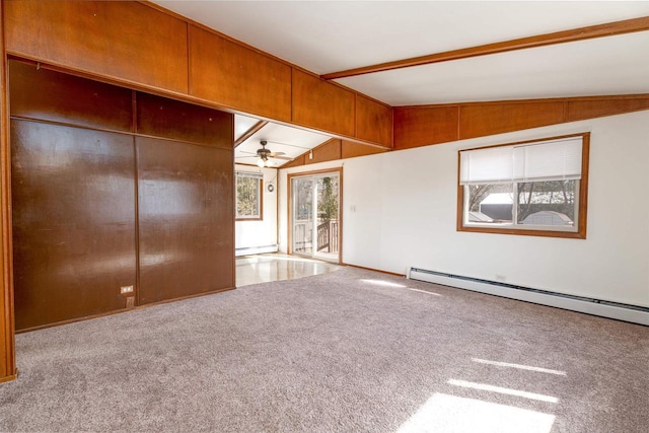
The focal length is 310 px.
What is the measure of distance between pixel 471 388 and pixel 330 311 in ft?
6.03

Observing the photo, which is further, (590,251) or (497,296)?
(497,296)

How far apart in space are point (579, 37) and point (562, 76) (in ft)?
3.32

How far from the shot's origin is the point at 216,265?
14.9 feet

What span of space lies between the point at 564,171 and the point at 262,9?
3983 millimetres

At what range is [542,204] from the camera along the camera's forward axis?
4.22m

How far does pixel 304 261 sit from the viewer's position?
7336 millimetres

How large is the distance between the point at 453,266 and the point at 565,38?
11.1 feet

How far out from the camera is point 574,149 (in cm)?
388

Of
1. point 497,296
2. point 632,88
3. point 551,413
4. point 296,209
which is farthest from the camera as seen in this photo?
point 296,209

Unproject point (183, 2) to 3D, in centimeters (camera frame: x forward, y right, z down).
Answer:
(261, -118, -179)

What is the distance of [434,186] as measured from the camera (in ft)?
17.2

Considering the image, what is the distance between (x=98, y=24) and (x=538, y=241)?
5.29 metres

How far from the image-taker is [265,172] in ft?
27.4

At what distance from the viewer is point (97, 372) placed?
2.32m

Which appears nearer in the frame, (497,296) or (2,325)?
(2,325)

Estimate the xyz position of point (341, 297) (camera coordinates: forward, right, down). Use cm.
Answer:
(434, 23, 113)

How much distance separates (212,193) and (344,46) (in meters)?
2.63

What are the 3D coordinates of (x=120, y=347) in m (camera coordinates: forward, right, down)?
(2.75, -1.81, 1.16)

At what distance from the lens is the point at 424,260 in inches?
213

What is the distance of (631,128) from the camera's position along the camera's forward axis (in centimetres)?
347

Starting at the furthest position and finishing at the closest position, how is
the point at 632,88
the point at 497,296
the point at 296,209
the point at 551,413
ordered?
the point at 296,209, the point at 497,296, the point at 632,88, the point at 551,413

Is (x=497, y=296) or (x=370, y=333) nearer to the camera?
(x=370, y=333)
